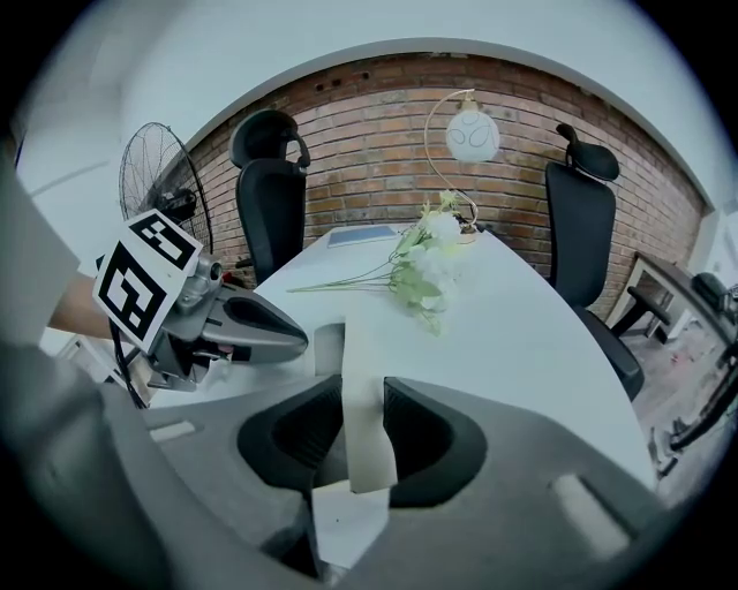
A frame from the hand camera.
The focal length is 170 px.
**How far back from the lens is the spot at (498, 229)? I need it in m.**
0.611 m

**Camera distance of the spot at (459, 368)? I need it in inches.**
6.2 in

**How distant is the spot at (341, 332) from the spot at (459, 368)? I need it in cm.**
14.3 cm

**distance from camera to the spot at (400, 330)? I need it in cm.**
21.3 cm

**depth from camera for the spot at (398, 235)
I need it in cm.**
52.3 cm

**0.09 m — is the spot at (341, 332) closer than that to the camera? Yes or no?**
No

